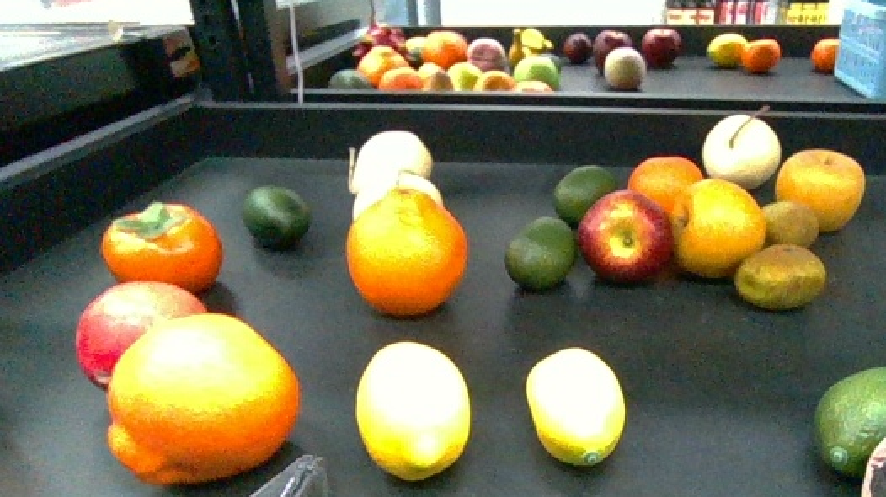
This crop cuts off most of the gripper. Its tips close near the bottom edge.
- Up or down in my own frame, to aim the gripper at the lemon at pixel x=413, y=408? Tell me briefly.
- You'd move down.
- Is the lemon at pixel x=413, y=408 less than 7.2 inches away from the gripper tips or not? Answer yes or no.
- No
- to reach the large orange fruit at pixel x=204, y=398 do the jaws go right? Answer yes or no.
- No
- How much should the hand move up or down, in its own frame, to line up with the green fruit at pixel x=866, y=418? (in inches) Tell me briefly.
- Move the gripper 6.5 inches down.
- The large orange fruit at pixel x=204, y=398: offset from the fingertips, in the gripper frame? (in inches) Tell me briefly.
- Shift 7.4 inches left, 5.6 inches down and 8.5 inches forward.
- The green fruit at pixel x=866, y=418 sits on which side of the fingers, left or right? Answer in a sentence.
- Relative to the gripper, the green fruit at pixel x=866, y=418 is on the right.
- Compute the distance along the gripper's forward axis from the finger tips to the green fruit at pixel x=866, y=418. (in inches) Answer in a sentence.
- Along the tool axis, the green fruit at pixel x=866, y=418 sits beyond the tool tip by 9.1 inches.
